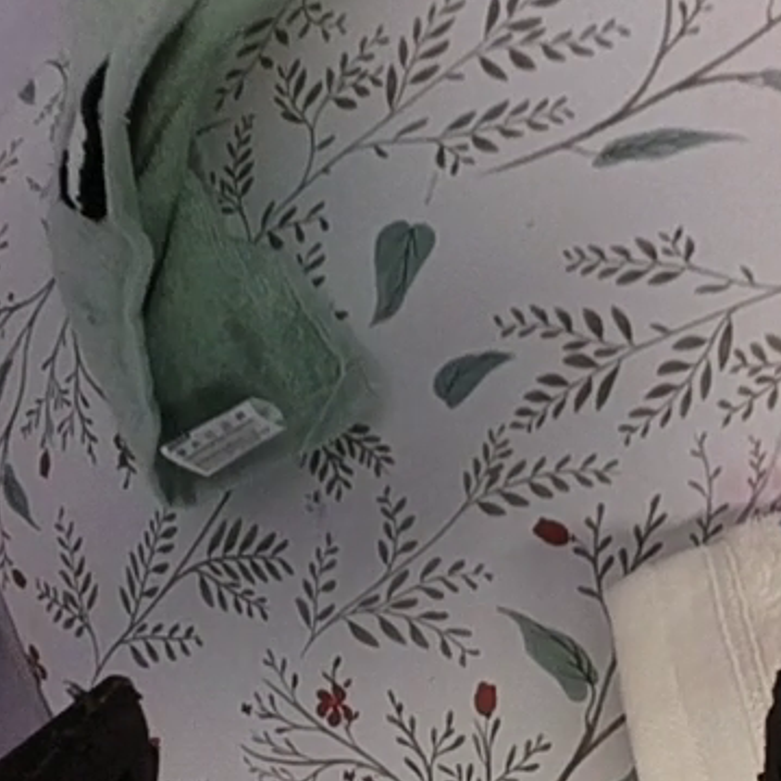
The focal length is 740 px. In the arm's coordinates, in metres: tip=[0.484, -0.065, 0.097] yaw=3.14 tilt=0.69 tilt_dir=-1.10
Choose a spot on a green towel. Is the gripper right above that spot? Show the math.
Green towel: at (196, 320)
Where the gripper would land: (587, 607)
Error right in the image: about -0.111 m
Error up in the image: about 0.080 m
Image right, in the arm's axes = (cos(yaw), sin(yaw)) = (cos(3.14), sin(3.14)) = (-1.000, 0.002)
Image up, in the arm's axes = (-sin(yaw), cos(yaw)) = (-0.002, -1.000)
Move = error right * image right + error up * image up = -0.111 * (-1.000, 0.002) + 0.080 * (-0.002, -1.000) = (0.111, -0.080) m
New position = tip + move = (0.484, -0.065) + (0.111, -0.080) = (0.595, -0.145) m
Distance to move = sqrt(0.111^2 + (-0.080)^2) = 0.137 m
Lined up (within 0.02 m)? 0.137 >= 0.02, so no
